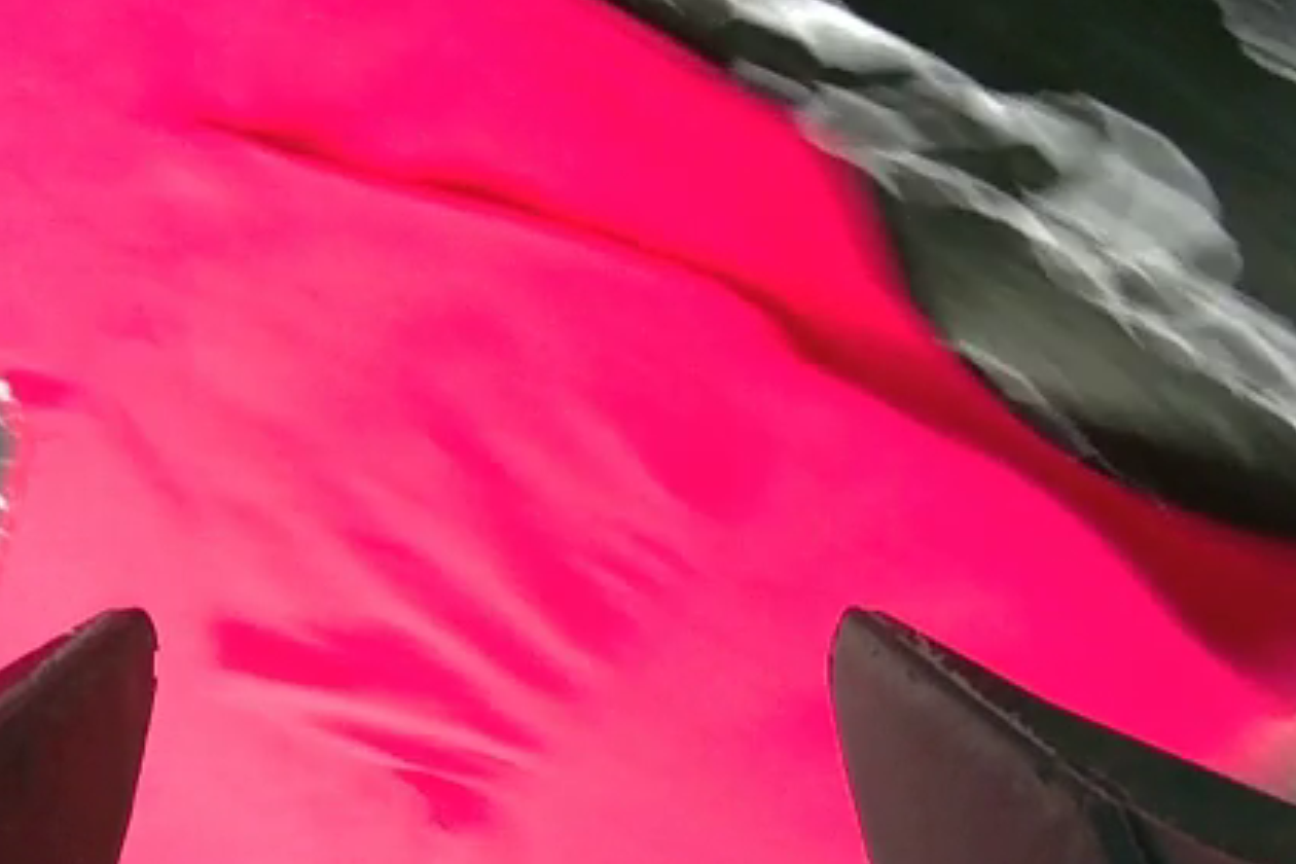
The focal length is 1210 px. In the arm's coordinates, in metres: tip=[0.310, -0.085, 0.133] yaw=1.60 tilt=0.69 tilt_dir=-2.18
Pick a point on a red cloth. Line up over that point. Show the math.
Red cloth: at (495, 393)
Where the gripper would land: (838, 331)
Offset right in the picture ≈ -0.080 m
Offset up in the picture ≈ -0.031 m
Picture right, in the arm's axes = (cos(yaw), sin(yaw)) = (cos(1.60), sin(1.60)) = (-0.029, 1.000)
Picture up, in the arm's axes = (-sin(yaw), cos(yaw)) = (-1.000, -0.029)
Move = offset right · picture right + offset up · picture up = -0.080 · (-0.029, 1.000) + (-0.031) · (-1.000, -0.029) = (0.033, -0.079) m
Goal = tip + move = (0.310, -0.085) + (0.033, -0.079) = (0.343, -0.164) m
Distance to move = √(0.033² + (-0.079)²) = 0.086 m
Lined up to begin with (within 0.02 m)? 0.086 ≥ 0.02, so no
